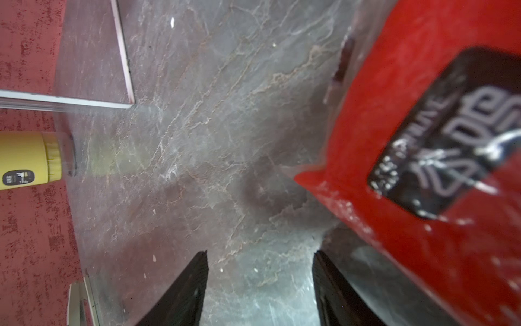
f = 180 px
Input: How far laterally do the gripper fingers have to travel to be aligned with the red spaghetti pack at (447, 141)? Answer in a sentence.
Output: The TCP must translate sideways to align with the red spaghetti pack at (447, 141), by 0.048 m to the right.
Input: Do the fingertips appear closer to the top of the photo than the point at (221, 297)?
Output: Yes.
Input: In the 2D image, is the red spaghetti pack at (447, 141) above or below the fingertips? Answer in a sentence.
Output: The red spaghetti pack at (447, 141) appears above the fingertips in the 2D image.
